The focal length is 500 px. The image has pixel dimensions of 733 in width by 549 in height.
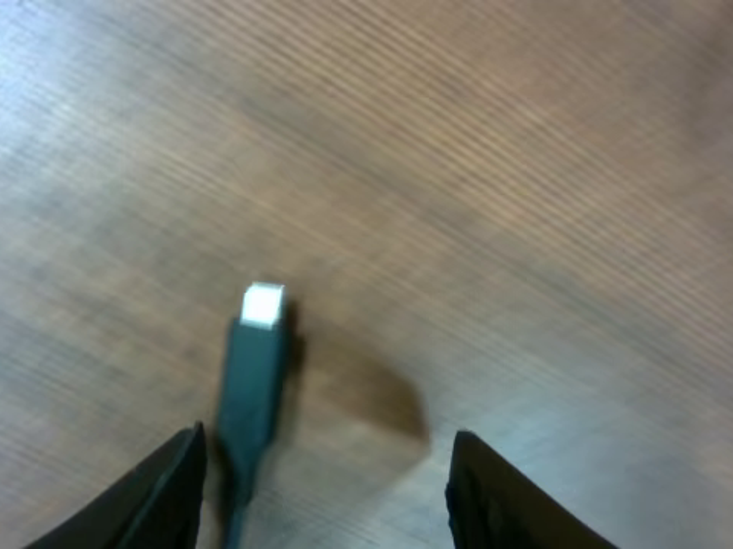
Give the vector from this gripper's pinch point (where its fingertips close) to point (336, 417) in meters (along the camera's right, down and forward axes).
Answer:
(0.002, -0.006, 0.006)

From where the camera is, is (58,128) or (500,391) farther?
(500,391)

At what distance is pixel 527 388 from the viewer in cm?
10.9

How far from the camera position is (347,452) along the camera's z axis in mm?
101

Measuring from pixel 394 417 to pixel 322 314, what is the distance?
26mm

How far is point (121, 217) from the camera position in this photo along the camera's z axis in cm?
8.9

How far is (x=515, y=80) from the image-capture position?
104mm

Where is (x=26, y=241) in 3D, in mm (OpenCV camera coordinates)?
(-63, -6, 86)

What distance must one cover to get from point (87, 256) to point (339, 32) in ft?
0.212

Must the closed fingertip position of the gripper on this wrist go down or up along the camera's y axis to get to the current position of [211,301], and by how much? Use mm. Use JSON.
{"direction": "up", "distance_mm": 29}

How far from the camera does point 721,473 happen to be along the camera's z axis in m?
0.121

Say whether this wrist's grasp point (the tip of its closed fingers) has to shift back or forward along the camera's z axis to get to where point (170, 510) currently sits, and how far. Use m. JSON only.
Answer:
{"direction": "back", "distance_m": 0.020}

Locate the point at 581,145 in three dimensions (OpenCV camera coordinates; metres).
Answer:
(0.045, -0.027, 0.108)

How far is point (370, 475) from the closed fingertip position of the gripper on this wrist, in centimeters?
1.4

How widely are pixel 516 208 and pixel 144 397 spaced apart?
0.084 metres

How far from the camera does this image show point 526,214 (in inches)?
4.20

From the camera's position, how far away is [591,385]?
0.369 feet

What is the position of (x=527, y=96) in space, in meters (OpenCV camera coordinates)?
(0.033, -0.037, 0.105)

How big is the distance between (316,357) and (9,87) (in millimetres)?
76

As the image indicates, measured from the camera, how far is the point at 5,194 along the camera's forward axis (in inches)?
3.33

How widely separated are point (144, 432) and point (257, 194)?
5.1cm

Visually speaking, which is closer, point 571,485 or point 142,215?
point 142,215

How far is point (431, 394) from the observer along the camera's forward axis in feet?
0.343
